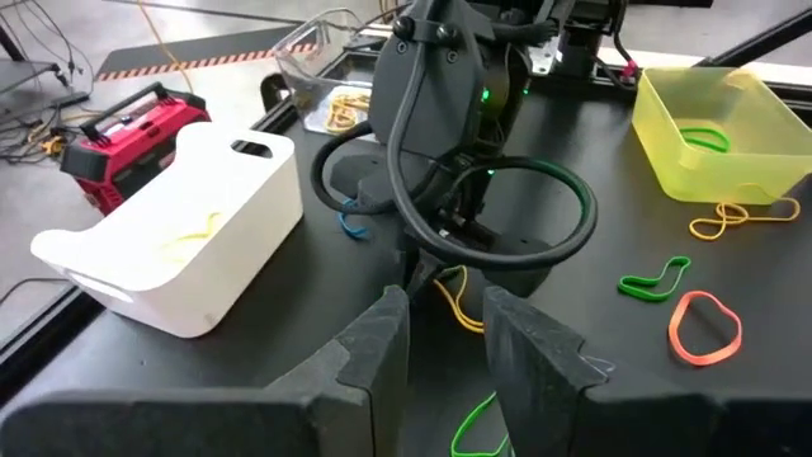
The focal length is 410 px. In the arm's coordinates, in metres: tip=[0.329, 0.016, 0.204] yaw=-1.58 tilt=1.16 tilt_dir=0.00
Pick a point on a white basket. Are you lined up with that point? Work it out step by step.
White basket: at (142, 260)
Going straight down, the gripper lands: below the picture
Error right in the picture ~ -0.267 m
Error up in the picture ~ 0.192 m
Picture right, in the arm's axes = (cos(yaw), sin(yaw)) = (cos(-1.58), sin(-1.58)) = (-0.009, -1.000)
Picture up, in the arm's axes = (-sin(yaw), cos(yaw)) = (1.000, -0.009)
Move = error right * picture right + error up * picture up = -0.267 * (-0.009, -1.000) + 0.192 * (1.000, -0.009) = (0.194, 0.265) m
Goal = tip + move = (0.329, 0.016) + (0.194, 0.265) = (0.523, 0.281) m
Length of the move = sqrt(0.194**2 + 0.265**2) = 0.328 m
Lined up (within 0.02 m)? 0.328 >= 0.02, so no
